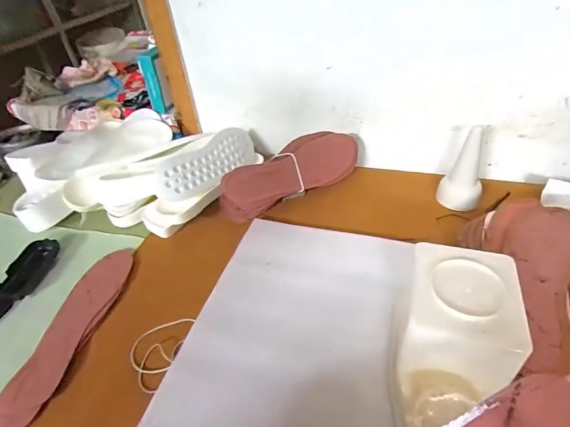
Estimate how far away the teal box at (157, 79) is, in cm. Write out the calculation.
Edge pixels: (145, 50), (165, 113)
True span ≈ 13.9 cm
Span in the image = sqrt((165 - 145)^2 + (113 - 50)^2) = 66 px
Focal length ≈ 350 px
Depth = focal length * true span / span in the image = 350 * 13.9 / 66 = 73.7 cm
